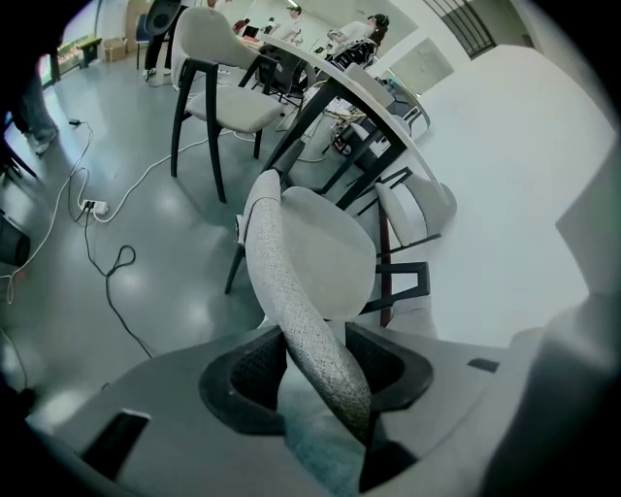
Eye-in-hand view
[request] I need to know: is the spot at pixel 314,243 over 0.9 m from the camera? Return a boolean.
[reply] false
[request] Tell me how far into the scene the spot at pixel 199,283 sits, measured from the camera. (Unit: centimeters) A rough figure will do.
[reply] 56
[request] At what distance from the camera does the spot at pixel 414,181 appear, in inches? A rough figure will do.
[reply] 34
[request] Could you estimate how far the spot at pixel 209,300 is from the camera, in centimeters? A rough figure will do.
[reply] 57
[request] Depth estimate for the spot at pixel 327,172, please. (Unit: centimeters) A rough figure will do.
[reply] 131
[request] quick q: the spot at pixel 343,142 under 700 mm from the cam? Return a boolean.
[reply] false
